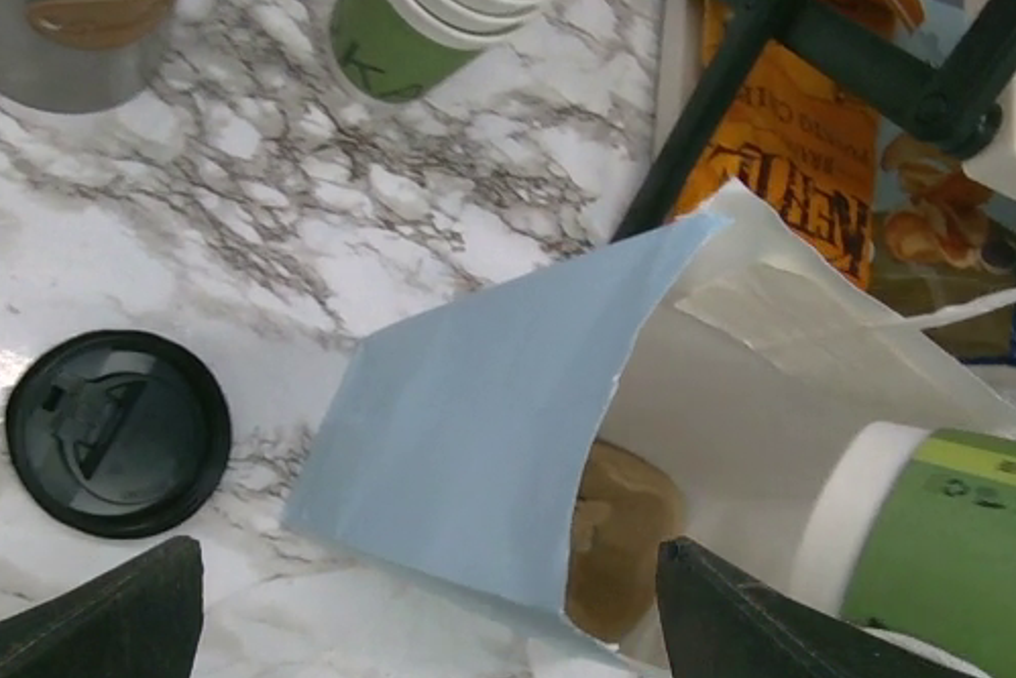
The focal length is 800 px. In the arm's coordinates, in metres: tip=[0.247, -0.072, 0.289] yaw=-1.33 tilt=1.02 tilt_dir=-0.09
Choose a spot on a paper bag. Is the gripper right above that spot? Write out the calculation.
Paper bag: at (705, 345)
Spot straight below the gripper: (195, 520)
Offset right in the picture ≈ 0.150 m
Offset up in the picture ≈ 0.066 m
Picture right, in the arm's axes = (cos(yaw), sin(yaw)) = (cos(-1.33), sin(-1.33)) = (0.238, -0.971)
Picture up, in the arm's axes = (-sin(yaw), cos(yaw)) = (0.971, 0.238)
Move = offset right * picture right + offset up * picture up = 0.150 * (0.238, -0.971) + 0.066 * (0.971, 0.238) = (0.100, -0.130) m
New position = tip + move = (0.247, -0.072) + (0.100, -0.130) = (0.347, -0.202) m
Distance to move = sqrt(0.100^2 + (-0.130)^2) = 0.164 m
Lined up (within 0.02 m)? 0.164 >= 0.02, so no
